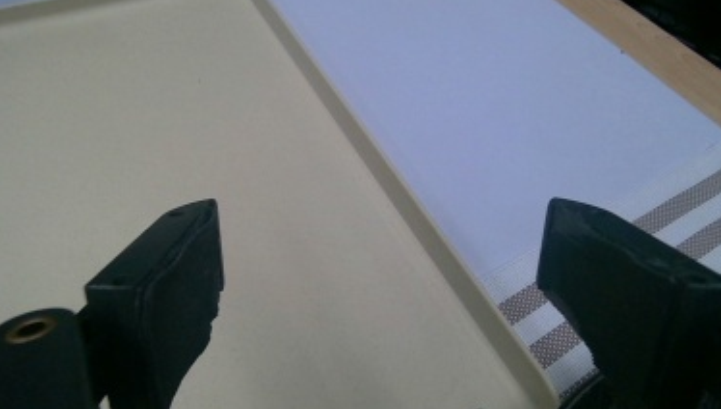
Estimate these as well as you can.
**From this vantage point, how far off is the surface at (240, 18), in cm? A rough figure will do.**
Close to 30 cm.

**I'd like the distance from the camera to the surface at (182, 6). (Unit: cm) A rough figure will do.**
Estimated at 30 cm.

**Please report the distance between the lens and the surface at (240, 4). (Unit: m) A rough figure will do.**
The depth is 0.31 m.

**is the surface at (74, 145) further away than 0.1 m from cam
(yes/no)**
yes

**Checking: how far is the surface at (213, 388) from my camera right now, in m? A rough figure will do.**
I'd estimate 0.17 m.

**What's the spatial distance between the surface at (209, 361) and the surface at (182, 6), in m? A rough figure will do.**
Best guess: 0.26 m.

